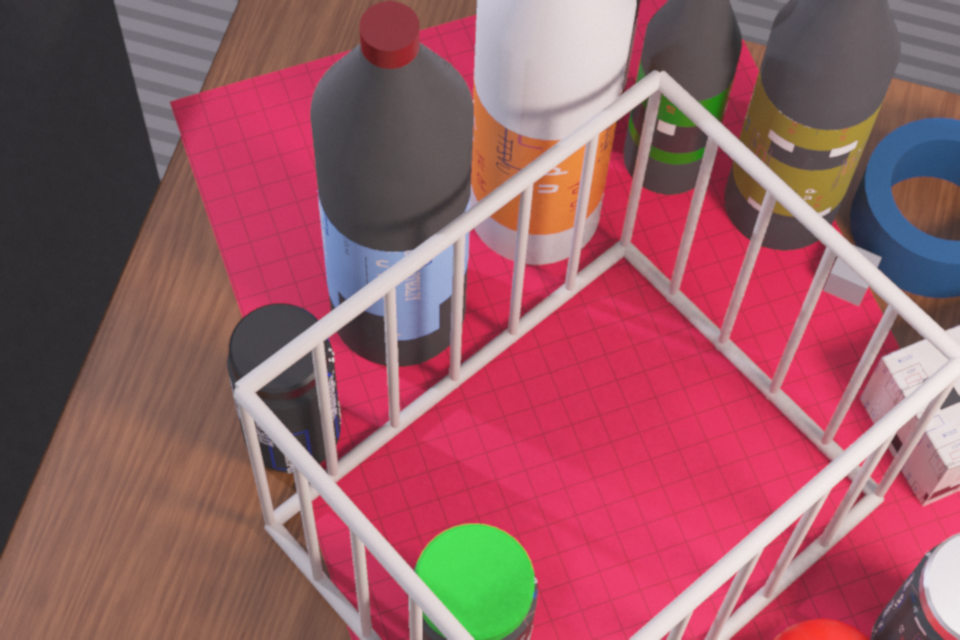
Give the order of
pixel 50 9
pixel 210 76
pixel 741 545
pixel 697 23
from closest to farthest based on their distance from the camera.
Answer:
pixel 741 545
pixel 697 23
pixel 210 76
pixel 50 9

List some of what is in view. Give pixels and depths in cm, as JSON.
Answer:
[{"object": "jar", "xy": [480, 583], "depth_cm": 99.3}]

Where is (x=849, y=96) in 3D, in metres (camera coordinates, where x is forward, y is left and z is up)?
(1.046, -0.212, 0.128)

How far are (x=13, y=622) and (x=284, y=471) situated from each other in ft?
0.603

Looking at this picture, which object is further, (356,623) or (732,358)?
(732,358)

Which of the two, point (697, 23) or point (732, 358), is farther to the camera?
point (732, 358)

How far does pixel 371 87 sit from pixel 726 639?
0.400 metres

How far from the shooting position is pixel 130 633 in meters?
1.088

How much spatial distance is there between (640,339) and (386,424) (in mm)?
175

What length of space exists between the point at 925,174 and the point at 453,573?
0.465 meters

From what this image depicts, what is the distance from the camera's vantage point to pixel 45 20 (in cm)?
136.6

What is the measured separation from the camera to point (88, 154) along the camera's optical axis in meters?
1.539

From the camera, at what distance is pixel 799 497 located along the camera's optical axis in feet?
2.992

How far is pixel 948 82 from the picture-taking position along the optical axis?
6.876ft

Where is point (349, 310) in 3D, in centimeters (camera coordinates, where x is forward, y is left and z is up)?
(95.2, 6.8, 0.5)

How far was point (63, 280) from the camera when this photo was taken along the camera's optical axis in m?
1.563

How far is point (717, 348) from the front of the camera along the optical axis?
117.8 cm

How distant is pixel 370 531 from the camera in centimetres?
89.8
